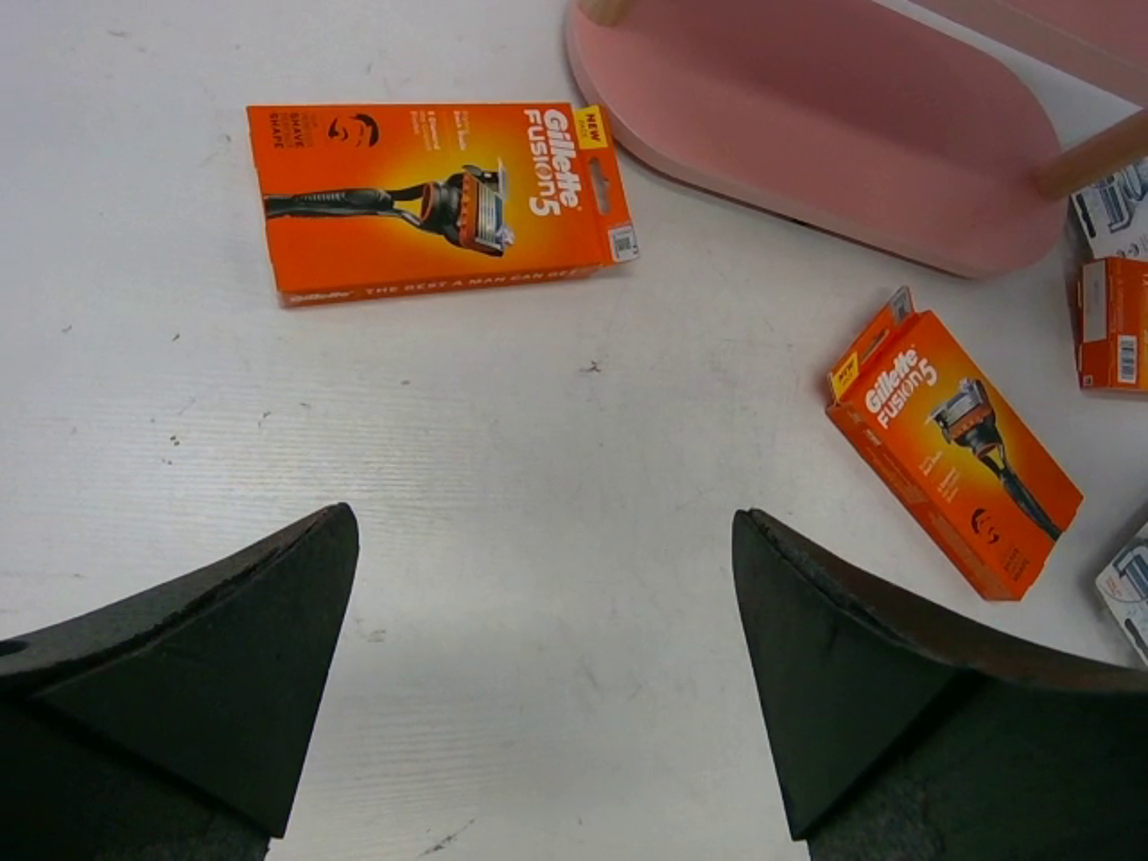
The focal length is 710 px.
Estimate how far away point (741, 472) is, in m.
0.426
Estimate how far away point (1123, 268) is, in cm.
51.6
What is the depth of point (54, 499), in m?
0.312
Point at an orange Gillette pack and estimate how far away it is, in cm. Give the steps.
Position in the image: (919, 411)
Edge pixels: (859, 339), (1045, 559)
Apparent span = √((1045 - 859)² + (559 - 339)²) = 288 px
True span ≈ 19.3 cm
Depth = focal length × true span / apparent span = 710 × 19.3 / 288 = 47.6 cm
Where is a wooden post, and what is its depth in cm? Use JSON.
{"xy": [1105, 156], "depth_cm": 47.1}
